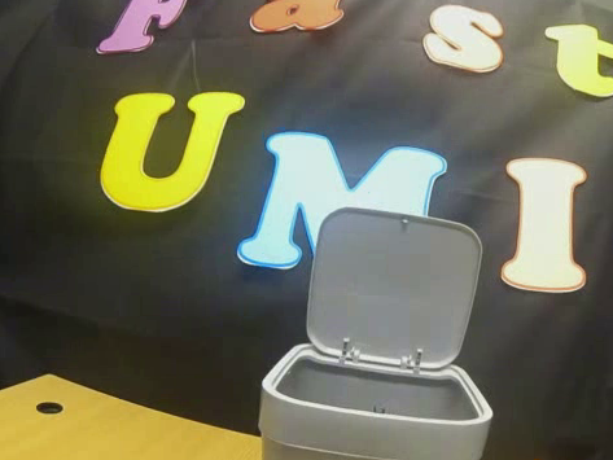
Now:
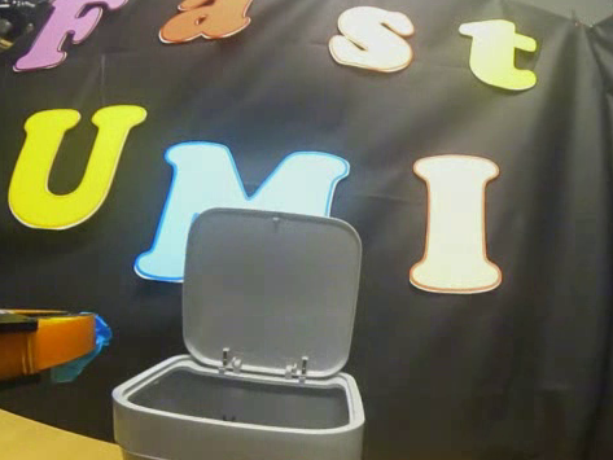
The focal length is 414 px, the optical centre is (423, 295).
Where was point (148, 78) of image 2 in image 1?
[242, 66]
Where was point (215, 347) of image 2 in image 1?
[336, 338]
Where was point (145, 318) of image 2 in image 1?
[247, 301]
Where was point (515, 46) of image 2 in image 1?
[598, 52]
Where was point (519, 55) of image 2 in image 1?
[602, 61]
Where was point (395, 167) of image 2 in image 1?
[489, 167]
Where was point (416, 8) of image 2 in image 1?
[503, 9]
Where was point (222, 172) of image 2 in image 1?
[324, 164]
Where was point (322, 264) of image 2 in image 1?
[443, 265]
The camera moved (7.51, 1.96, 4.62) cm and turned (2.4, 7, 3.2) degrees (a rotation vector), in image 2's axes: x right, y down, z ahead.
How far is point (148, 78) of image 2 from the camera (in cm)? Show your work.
Same point in image 1: (242, 66)
Lens distortion: too large to triangulate
Depth by eye ~ 60.8 cm
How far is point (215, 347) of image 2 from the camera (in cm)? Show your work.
Same point in image 1: (336, 338)
Lens distortion: too large to triangulate
Depth by eye ~ 43.0 cm
